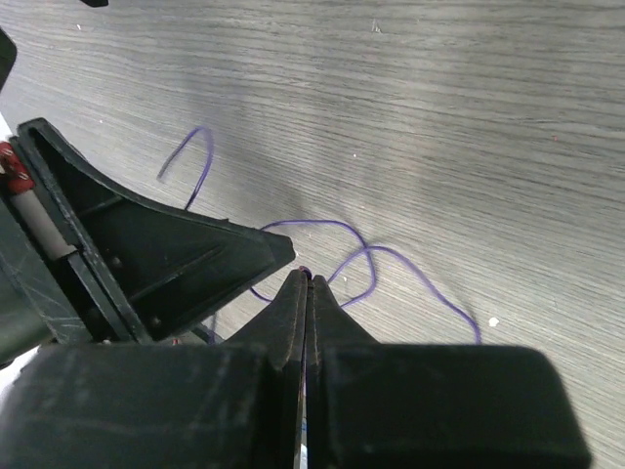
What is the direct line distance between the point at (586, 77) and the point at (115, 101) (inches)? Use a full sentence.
A straight line from the point at (586, 77) to the point at (115, 101) would be 11.0 inches long.

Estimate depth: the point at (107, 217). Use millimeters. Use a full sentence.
The distance from the camera to the point at (107, 217) is 156 millimeters.

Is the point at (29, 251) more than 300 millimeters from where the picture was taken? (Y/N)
N

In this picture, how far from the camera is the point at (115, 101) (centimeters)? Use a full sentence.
The estimated depth of the point at (115, 101) from the camera is 27.2 centimeters.

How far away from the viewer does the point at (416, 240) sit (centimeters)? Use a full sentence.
The camera sees the point at (416, 240) at a depth of 17.1 centimeters.

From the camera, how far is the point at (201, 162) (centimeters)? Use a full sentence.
The range from the camera to the point at (201, 162) is 24.6 centimeters.

